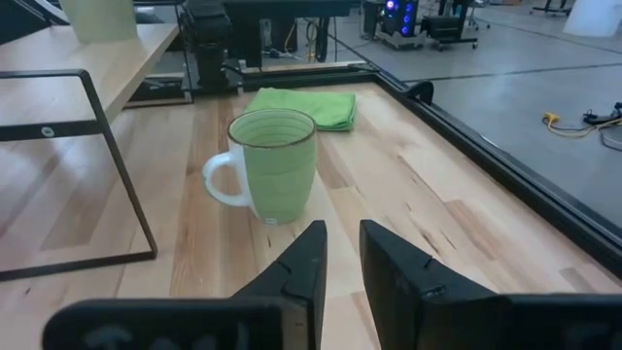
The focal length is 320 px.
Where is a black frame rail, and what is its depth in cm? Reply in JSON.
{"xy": [81, 127], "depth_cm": 22.3}
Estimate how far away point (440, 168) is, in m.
0.440
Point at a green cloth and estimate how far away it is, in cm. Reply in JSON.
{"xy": [328, 106], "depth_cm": 58.6}
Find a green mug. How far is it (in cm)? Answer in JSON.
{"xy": [270, 155], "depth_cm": 28.3}
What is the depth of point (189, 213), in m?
0.363
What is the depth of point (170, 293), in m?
0.276
